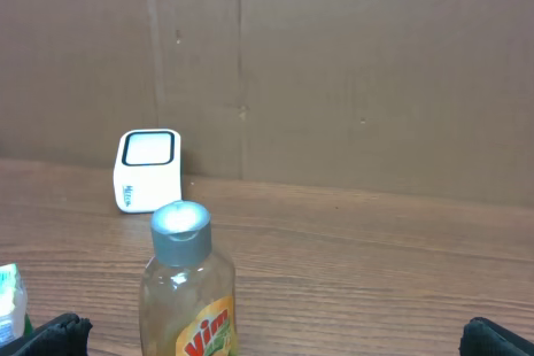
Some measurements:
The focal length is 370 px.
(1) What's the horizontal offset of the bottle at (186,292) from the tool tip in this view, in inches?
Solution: Left by 2.0 inches
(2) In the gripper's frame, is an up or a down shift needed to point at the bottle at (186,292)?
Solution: Down
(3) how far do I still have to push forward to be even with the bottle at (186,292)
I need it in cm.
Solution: ~8.7 centimeters
